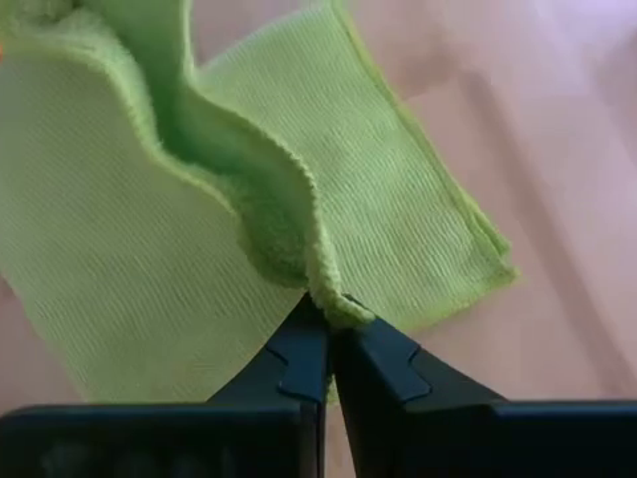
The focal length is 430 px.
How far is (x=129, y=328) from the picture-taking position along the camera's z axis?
135mm

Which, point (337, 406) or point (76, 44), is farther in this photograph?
point (337, 406)

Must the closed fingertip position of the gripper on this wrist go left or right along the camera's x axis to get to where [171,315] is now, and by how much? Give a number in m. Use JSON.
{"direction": "left", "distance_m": 0.052}

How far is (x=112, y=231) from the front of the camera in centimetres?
13.4

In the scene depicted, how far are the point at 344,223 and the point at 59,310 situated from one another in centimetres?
10.5

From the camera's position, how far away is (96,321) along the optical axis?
0.441 feet

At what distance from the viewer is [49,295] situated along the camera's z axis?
5.28 inches

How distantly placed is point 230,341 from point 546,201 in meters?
0.144

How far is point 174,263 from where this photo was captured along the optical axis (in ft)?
0.441

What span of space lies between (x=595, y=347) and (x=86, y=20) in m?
0.212

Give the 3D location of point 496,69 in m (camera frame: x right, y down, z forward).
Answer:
(0.081, -0.078, 0.200)

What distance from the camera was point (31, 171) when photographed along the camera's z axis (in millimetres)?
130

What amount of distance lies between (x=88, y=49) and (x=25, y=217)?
58 millimetres

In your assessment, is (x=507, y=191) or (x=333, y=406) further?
(x=507, y=191)

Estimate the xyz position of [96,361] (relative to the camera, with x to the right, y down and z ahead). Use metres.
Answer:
(-0.072, 0.040, 0.134)

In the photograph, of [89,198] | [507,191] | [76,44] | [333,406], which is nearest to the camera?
[76,44]

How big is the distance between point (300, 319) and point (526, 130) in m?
0.156

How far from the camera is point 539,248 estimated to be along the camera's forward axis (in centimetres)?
18.2

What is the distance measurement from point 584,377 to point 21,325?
0.225m

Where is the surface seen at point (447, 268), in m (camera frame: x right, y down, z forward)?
(0.051, 0.012, 0.174)

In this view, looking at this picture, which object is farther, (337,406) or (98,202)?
(337,406)

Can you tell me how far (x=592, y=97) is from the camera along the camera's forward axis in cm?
19.8

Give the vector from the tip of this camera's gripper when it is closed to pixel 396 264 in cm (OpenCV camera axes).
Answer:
(2.5, -0.8, 6.2)

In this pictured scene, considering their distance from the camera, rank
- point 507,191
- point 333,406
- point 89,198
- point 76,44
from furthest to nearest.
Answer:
point 507,191, point 333,406, point 89,198, point 76,44

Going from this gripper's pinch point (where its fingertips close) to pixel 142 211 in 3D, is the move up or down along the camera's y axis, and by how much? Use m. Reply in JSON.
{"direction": "up", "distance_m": 0.027}

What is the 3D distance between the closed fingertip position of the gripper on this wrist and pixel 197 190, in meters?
0.058

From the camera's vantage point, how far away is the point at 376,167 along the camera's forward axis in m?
0.180
